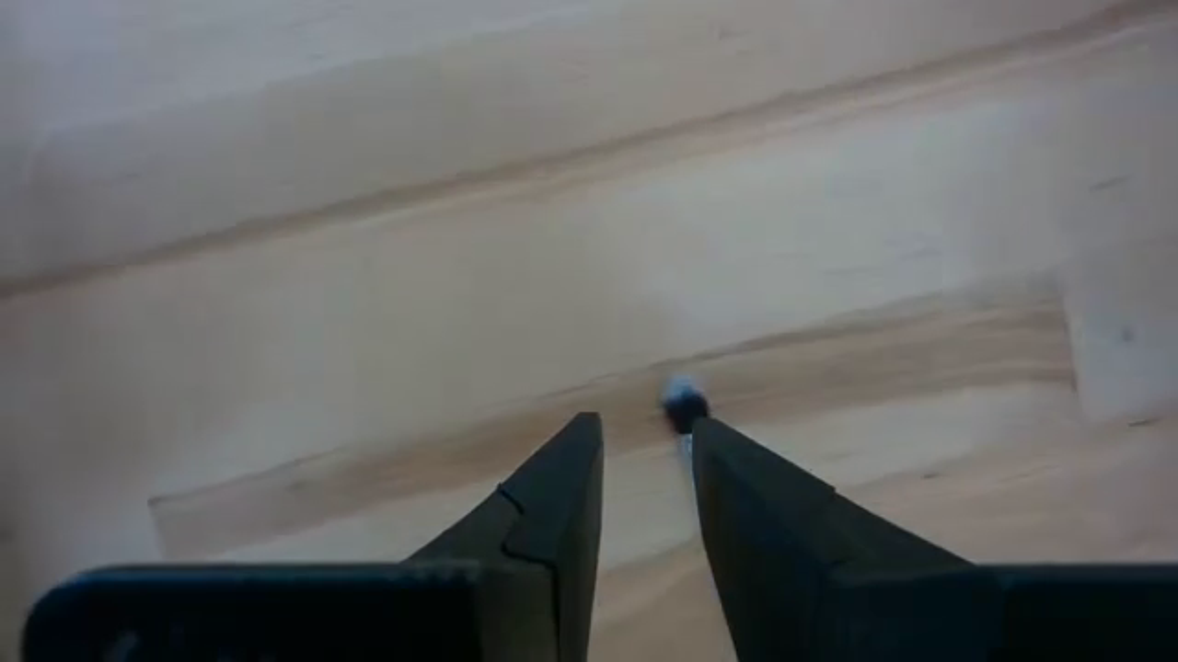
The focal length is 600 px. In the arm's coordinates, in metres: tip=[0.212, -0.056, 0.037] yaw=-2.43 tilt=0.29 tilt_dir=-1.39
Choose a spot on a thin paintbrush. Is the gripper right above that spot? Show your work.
Thin paintbrush: at (685, 399)
Spot straight below the gripper: (612, 397)
Gap right in the image ≈ 0.018 m
Gap up in the image ≈ -0.001 m
Image right, in the arm's axes = (cos(yaw), sin(yaw)) = (cos(-2.43), sin(-2.43)) = (-0.757, -0.653)
Image up, in the arm's axes = (-sin(yaw), cos(yaw)) = (0.653, -0.757)
Move = gap right · image right + gap up · image up = 0.018 · (-0.757, -0.653) + (-0.001) · (0.653, -0.757) = (-0.014, -0.011) m
Goal = tip + move = (0.212, -0.056) + (-0.014, -0.011) = (0.198, -0.067) m
Length of the move = √((-0.014)² + (-0.011)²) = 0.018 m
Lined up (within 0.02 m)? 0.018 < 0.02, so yes
